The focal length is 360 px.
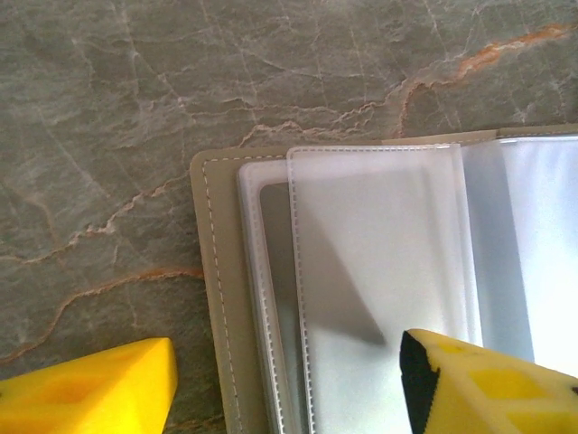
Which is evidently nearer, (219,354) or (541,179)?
(219,354)

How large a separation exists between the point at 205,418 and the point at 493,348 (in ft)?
0.285

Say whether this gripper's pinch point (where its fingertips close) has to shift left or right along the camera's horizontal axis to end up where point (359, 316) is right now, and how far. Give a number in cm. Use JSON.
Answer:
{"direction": "right", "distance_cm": 1.9}

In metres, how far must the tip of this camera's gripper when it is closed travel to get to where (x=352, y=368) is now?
0.017

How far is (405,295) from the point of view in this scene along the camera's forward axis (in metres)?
0.099

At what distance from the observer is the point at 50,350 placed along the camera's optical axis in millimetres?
87

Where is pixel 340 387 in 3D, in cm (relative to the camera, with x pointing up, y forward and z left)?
(-4.3, 9.1, -1.4)

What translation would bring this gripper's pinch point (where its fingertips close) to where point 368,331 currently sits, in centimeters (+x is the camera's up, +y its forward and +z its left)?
(0.5, 0.1, -2.1)

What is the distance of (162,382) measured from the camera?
8.2cm

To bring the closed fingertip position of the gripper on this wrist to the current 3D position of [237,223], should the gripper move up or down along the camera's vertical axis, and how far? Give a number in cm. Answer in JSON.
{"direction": "up", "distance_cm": 3.3}

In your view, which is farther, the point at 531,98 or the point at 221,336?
the point at 531,98

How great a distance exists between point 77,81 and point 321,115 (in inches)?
2.65

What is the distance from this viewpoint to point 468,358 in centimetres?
7.2

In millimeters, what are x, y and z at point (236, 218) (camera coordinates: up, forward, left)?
(0, 95, 13)

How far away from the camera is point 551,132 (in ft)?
0.419

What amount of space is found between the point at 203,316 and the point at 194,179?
3.7 centimetres

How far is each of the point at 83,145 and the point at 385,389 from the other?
10.2cm

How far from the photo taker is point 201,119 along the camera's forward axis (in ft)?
0.326

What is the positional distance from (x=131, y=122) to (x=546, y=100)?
145mm

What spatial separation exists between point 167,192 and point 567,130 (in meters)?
0.144

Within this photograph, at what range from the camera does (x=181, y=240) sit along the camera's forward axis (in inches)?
3.78

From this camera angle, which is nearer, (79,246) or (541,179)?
(79,246)

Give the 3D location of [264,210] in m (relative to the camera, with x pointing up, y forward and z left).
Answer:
(0.002, 0.089, 0.005)

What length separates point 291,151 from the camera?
0.298ft

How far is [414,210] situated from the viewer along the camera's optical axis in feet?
0.336
